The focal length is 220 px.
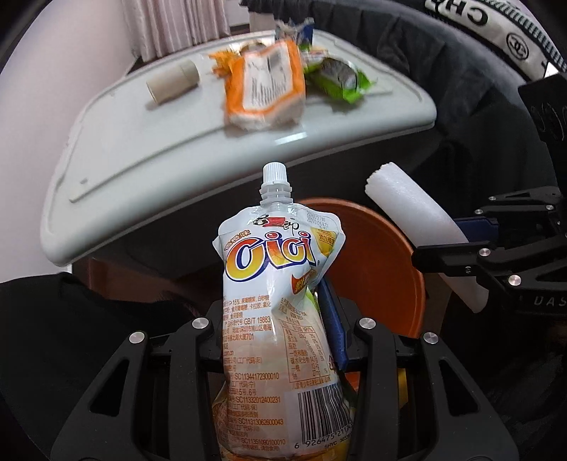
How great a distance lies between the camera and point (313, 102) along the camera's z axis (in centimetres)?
23.8

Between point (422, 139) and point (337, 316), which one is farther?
point (422, 139)

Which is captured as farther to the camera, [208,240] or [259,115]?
[208,240]

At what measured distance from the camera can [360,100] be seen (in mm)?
244

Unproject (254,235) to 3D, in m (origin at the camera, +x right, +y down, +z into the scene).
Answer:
(-0.013, 0.002, 0.095)

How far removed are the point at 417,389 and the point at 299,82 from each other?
0.765ft

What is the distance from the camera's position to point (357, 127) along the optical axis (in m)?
0.22

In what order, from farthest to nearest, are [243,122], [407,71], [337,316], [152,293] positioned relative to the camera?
[152,293] → [407,71] → [243,122] → [337,316]

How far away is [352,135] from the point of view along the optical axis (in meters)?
0.22

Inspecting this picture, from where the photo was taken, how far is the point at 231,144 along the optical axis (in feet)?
0.67

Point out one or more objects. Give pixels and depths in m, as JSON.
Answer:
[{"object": "green wrapper", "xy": [340, 80], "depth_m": 0.206}, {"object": "grey-white tray table", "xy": [142, 142], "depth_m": 0.214}, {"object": "cardboard roll", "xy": [174, 83], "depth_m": 0.241}, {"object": "orange bin", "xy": [383, 270], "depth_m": 0.295}, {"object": "orange-and-white packet", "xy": [266, 85], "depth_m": 0.196}]

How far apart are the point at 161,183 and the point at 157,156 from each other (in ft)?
0.16

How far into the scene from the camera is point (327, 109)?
0.761 feet

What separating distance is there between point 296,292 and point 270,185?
69 mm

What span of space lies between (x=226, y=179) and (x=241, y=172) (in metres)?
0.01

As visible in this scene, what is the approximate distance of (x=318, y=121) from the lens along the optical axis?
0.715ft

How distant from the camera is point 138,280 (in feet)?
1.68

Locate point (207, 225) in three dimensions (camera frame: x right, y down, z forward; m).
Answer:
(-0.113, -0.008, 0.309)
